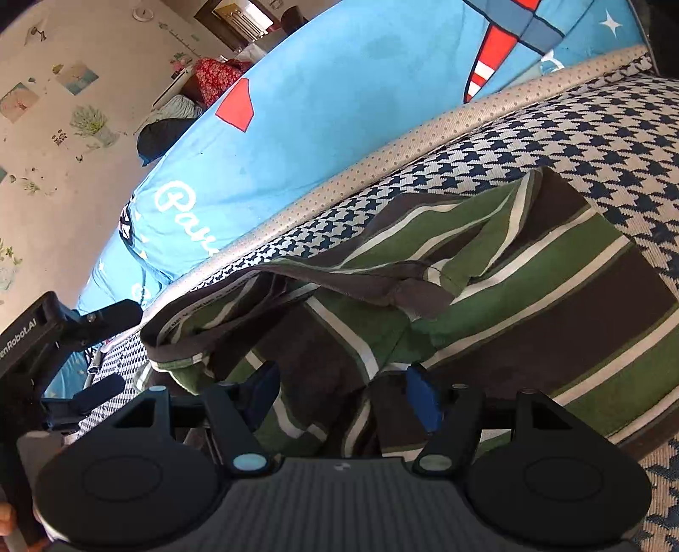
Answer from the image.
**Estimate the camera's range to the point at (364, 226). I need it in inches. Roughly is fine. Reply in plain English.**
The distance between the lens and the point at (364, 226) is 10 in.

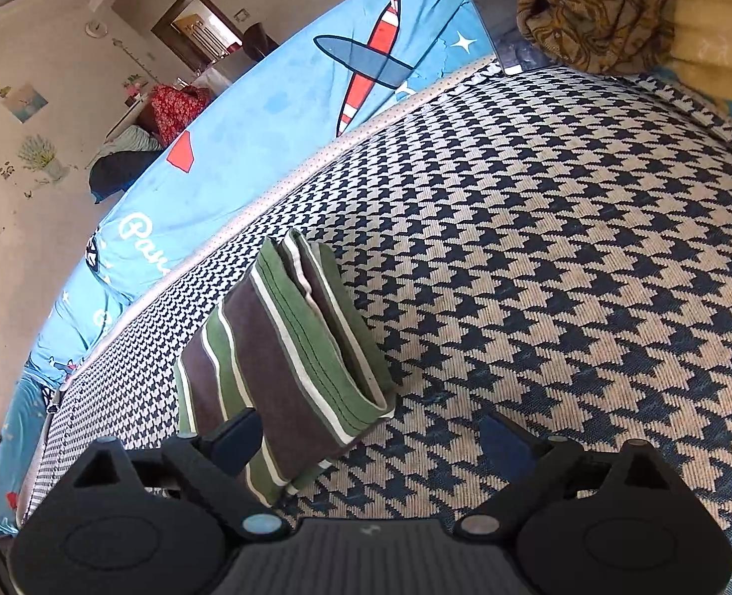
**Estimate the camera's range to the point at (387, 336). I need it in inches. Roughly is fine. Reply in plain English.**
The distance between the lens and the point at (387, 336) is 9 in.

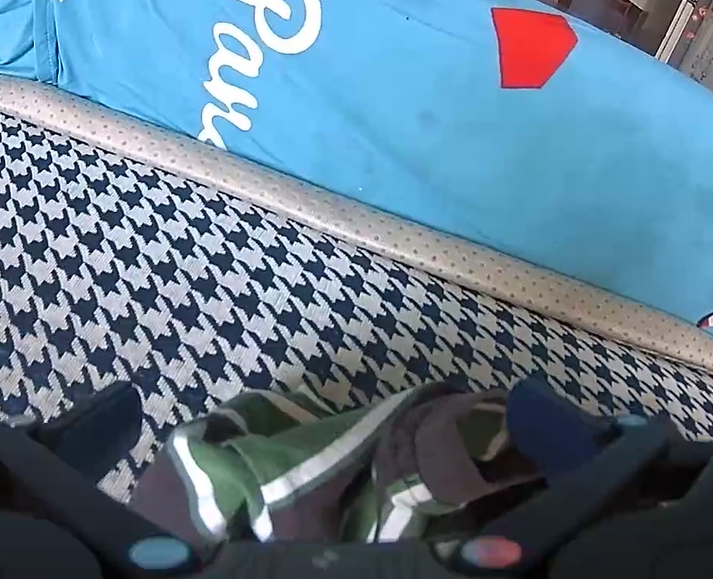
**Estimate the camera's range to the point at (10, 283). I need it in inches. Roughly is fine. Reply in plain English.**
The distance between the lens and the point at (10, 283) is 10 in.

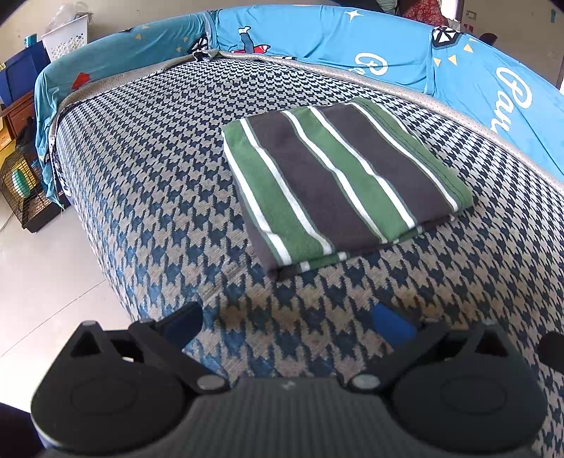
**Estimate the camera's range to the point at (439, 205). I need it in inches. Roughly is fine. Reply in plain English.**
The distance between the lens and the point at (439, 205) is 7 in.

